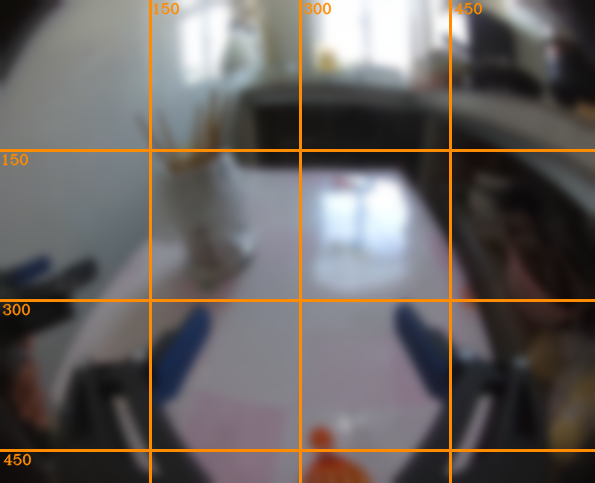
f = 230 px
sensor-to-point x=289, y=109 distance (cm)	148.3
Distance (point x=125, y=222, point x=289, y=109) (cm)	139.8
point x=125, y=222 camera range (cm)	54.2
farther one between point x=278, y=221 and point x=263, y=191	point x=263, y=191
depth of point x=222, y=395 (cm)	18.3
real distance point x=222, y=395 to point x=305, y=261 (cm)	22.2
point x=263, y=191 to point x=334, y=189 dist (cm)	17.8
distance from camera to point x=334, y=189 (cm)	55.1
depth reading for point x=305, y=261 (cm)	34.5
